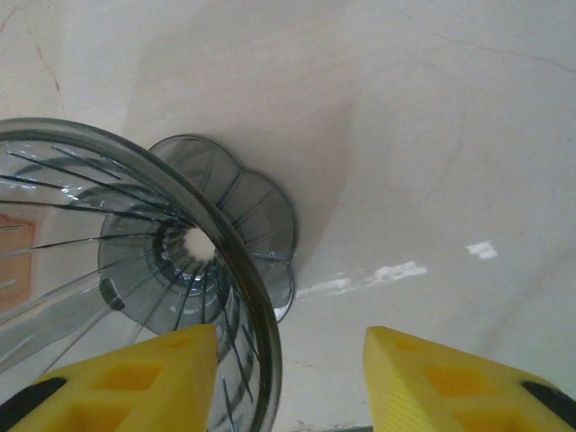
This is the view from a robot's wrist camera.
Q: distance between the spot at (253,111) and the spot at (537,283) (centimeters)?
13.3 cm
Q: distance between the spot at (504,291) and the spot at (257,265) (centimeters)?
10.3 cm
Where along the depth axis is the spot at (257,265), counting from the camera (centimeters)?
15.8 cm
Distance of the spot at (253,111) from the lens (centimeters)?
14.4 cm
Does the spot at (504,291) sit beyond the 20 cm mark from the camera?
nope
